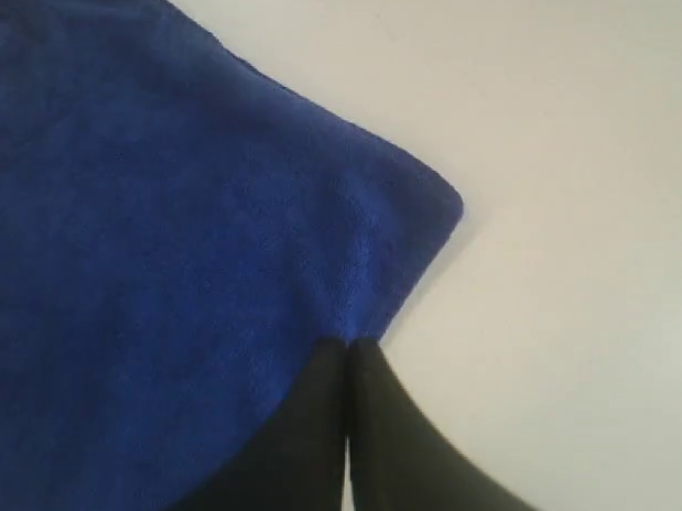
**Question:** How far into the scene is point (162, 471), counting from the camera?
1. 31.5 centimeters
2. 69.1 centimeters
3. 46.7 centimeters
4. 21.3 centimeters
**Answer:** 4.

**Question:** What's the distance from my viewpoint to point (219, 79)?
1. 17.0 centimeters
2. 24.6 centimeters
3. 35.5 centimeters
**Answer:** 2.

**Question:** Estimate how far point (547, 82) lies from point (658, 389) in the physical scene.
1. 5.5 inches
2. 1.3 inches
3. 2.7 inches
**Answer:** 1.

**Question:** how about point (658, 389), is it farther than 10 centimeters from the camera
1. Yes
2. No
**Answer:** 1.

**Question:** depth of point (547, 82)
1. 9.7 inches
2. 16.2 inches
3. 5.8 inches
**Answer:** 1.

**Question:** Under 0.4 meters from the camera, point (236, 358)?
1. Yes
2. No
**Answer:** 1.

